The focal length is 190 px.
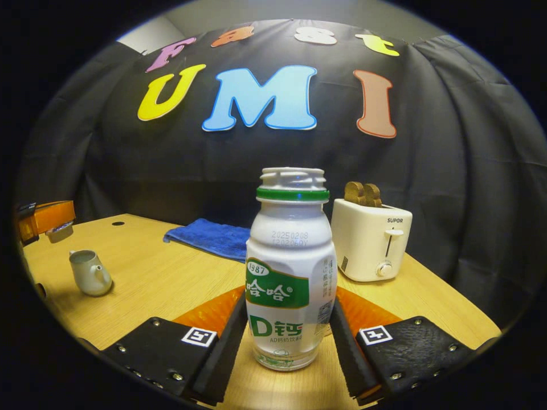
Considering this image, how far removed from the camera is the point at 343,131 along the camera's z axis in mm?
466

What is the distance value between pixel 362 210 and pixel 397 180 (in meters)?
0.318

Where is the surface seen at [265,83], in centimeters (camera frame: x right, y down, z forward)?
(-3.4, -43.9, 45.9)

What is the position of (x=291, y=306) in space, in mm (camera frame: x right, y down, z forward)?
(8, 57, 77)

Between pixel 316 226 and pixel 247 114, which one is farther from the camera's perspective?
pixel 247 114

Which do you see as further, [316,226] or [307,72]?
[307,72]

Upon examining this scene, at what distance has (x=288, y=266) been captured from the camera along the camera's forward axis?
76mm

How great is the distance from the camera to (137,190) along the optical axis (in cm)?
57.4

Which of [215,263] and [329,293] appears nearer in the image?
[329,293]

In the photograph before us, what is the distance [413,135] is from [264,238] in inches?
25.92

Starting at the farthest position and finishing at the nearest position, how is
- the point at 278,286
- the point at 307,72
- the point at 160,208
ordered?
the point at 160,208
the point at 307,72
the point at 278,286

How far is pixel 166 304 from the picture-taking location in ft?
0.649

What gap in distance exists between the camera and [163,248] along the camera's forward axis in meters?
0.398

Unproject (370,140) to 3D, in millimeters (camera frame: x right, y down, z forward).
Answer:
(289, -226, 467)

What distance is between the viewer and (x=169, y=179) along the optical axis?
55.5 centimetres

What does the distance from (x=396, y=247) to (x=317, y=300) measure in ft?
0.888

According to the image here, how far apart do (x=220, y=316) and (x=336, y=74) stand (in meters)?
0.720

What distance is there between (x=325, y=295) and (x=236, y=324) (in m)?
0.056

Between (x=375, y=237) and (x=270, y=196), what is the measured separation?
262mm

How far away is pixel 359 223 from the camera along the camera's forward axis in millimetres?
289

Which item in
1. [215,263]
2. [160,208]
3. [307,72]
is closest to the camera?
[215,263]

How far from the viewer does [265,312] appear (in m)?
0.082

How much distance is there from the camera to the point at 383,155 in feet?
1.541
